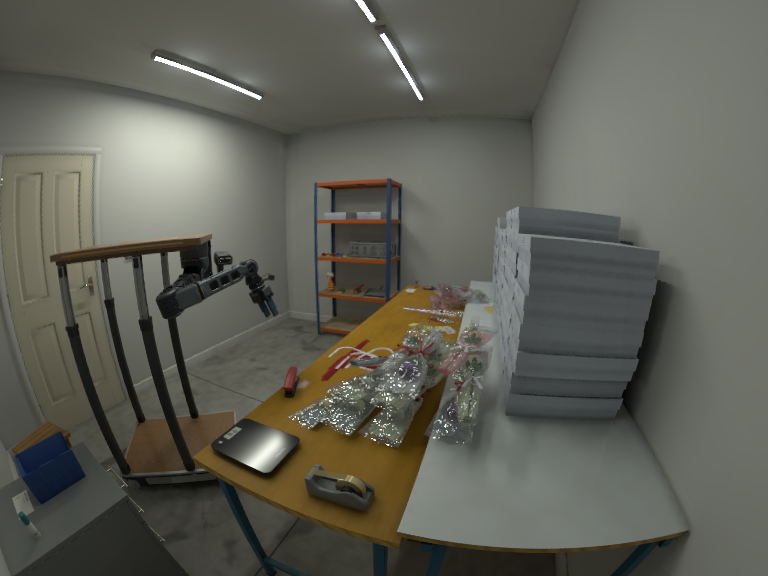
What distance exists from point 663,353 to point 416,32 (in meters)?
2.06

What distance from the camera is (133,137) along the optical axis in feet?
5.59

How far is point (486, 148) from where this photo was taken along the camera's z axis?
3.04 meters

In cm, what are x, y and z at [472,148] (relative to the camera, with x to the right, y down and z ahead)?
(98.7, -155.6, 308.6)

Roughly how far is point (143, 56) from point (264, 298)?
195.8 centimetres

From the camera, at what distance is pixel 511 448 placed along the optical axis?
0.67m

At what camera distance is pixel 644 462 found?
50.3cm

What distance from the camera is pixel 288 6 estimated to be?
43.80 inches

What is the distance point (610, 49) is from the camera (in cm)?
73.0

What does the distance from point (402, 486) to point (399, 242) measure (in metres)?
3.12

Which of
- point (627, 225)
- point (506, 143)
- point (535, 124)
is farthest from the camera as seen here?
point (506, 143)

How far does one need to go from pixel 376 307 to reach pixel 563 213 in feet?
10.09

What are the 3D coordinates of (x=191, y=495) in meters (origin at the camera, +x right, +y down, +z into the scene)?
(-1.034, 1.115, 1.153)

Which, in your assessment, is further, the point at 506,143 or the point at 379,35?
the point at 506,143

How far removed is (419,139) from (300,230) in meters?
1.93

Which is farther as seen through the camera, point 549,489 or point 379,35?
point 379,35

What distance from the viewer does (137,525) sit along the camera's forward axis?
1.791 feet

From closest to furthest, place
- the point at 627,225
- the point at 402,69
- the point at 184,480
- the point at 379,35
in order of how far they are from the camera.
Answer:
the point at 627,225 < the point at 184,480 < the point at 379,35 < the point at 402,69

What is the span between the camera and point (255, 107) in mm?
2606

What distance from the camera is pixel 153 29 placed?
95.6 centimetres

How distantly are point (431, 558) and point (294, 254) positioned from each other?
3966 millimetres

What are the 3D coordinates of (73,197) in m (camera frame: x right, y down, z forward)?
(-2.227, -0.649, 1.319)

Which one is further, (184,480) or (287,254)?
(287,254)
